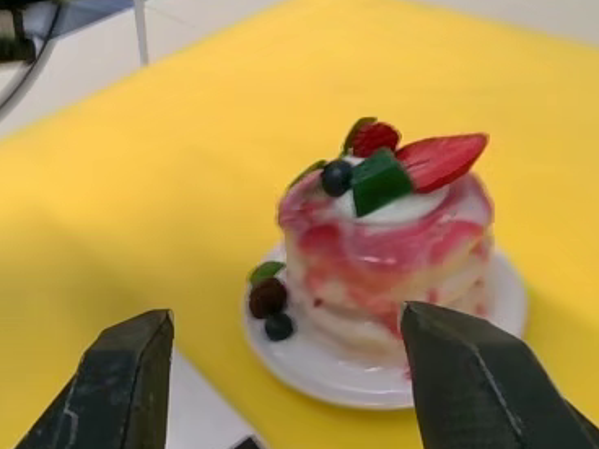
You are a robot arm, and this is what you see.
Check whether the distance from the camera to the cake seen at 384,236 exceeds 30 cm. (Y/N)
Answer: N
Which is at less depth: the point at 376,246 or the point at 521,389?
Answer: The point at 521,389
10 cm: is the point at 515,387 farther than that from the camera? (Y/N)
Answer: N
